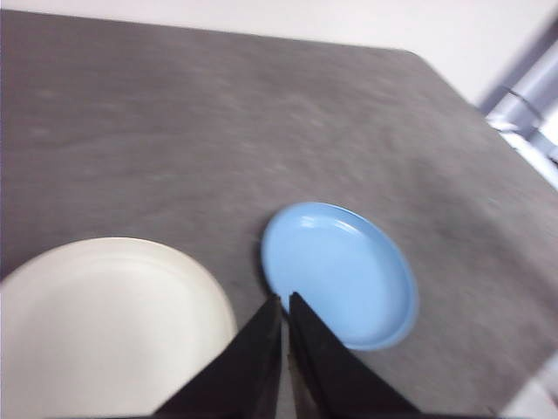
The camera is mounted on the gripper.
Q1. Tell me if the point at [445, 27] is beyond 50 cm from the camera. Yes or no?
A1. yes

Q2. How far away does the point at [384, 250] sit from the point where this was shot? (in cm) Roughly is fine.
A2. 53 cm

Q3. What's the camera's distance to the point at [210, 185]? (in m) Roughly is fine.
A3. 0.52 m

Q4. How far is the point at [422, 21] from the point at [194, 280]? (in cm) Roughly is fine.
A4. 99 cm

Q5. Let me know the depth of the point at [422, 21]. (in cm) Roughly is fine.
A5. 107 cm

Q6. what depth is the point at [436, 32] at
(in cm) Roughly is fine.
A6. 112 cm

